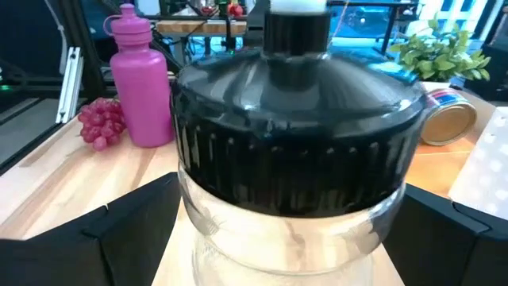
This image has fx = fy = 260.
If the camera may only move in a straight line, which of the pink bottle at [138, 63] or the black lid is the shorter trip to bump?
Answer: The black lid.
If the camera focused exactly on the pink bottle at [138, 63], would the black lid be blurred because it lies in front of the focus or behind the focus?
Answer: In front of the focus.
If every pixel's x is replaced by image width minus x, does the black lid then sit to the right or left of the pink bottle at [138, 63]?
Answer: Left.
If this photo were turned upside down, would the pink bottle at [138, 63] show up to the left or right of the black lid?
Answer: Right.
